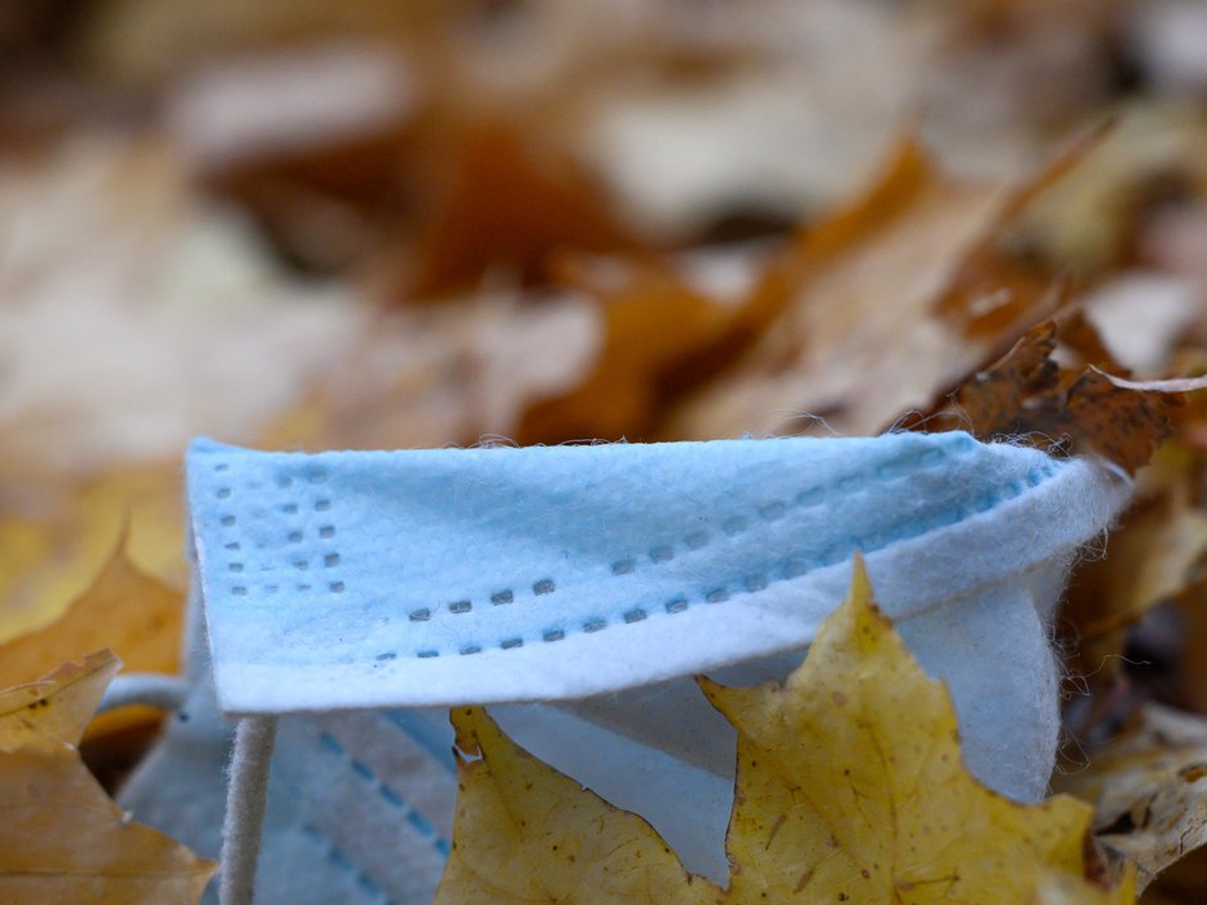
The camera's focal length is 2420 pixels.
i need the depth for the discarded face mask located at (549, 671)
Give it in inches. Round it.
Looks like 10 inches.
